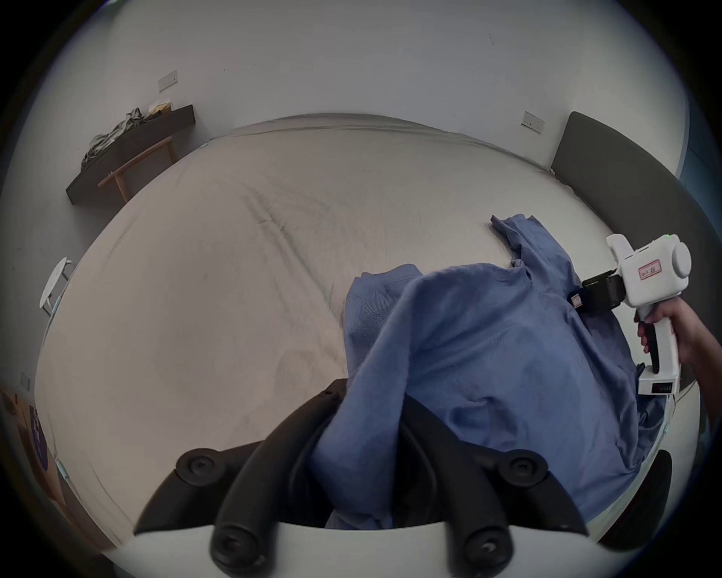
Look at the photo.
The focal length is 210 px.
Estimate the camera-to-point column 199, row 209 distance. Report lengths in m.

0.289

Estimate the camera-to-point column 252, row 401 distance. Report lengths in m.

0.134

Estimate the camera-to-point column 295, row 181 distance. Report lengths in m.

0.343

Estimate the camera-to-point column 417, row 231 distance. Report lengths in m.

0.268

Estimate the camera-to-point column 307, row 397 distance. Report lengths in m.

0.141

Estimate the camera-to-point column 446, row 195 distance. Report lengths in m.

0.349

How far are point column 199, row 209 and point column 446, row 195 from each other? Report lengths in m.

0.447

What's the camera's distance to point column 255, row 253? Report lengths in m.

0.227

